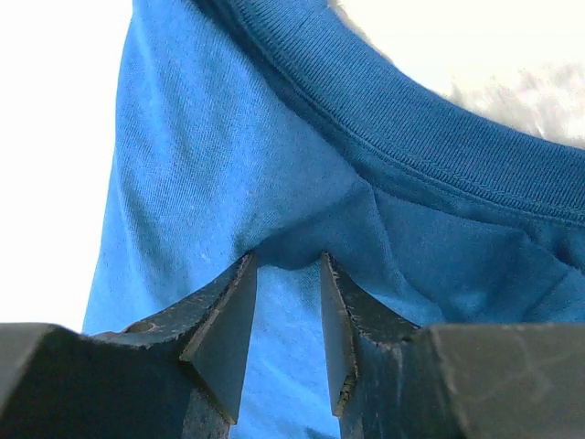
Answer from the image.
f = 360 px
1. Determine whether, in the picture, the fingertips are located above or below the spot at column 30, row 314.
above
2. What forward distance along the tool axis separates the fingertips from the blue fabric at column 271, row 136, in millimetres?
25 millimetres
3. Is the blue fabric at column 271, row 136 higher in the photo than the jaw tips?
yes
